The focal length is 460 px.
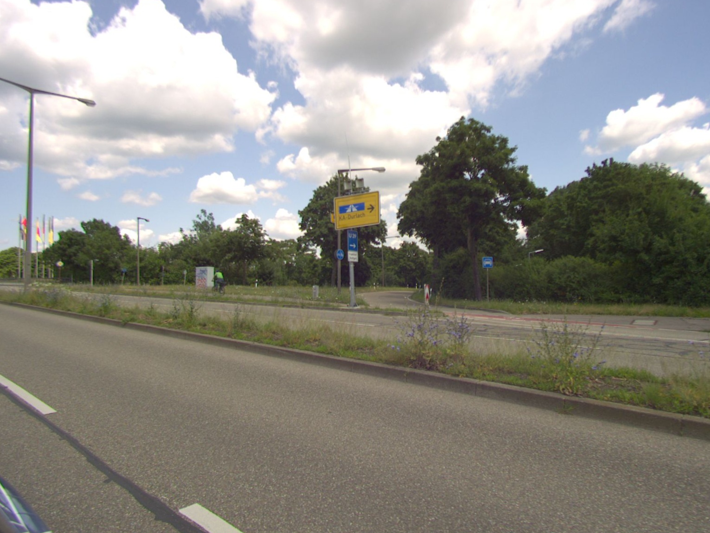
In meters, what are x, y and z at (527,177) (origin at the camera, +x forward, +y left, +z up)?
(27.06, -10.25, 5.15)

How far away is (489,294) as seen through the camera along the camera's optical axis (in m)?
31.9

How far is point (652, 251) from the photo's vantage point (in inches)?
914

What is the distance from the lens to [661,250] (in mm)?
21951

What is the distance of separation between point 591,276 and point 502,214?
239 inches

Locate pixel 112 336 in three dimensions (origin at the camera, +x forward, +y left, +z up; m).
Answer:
(10.98, 5.63, -1.57)

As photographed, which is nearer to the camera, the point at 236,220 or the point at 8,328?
the point at 8,328

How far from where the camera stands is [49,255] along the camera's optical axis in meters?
73.9

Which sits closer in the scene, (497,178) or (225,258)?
(497,178)

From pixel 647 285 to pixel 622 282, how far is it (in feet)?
6.11

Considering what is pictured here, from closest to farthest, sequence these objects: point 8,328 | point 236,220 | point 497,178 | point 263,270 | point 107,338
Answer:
1. point 107,338
2. point 8,328
3. point 497,178
4. point 236,220
5. point 263,270

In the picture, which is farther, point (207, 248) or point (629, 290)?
point (207, 248)

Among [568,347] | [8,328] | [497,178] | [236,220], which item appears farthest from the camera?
[236,220]

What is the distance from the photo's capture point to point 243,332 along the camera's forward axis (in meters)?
9.61

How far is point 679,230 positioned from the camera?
22064 millimetres

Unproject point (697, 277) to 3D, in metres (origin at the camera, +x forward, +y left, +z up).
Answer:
(20.53, -15.63, -0.48)

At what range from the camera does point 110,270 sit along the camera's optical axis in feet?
223

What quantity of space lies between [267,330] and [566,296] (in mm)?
21990

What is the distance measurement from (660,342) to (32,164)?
27.6 metres

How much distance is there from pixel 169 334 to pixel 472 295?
25412 millimetres

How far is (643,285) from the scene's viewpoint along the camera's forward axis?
23.0 m

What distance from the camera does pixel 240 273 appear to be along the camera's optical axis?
69.4 meters

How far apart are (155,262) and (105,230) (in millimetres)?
13605
